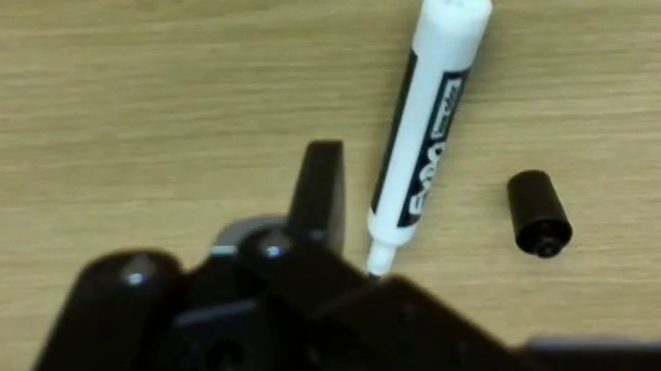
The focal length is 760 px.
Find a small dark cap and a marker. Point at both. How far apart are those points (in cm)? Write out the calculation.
Small dark cap: at (544, 231), depth ≈ 24.4 cm
Marker: at (456, 2), depth ≈ 20.4 cm
Gap in the image plane ≈ 7.6 cm
Depth gap = 24.4 - 20.4 = 4.0 cm
Distance = sqrt(gap in the image plane^2 + depth gap^2) = sqrt(7.6^2 + 4.0^2) = 8.6 cm
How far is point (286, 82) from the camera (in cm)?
22.7
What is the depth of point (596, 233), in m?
0.284
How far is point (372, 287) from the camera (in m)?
0.098
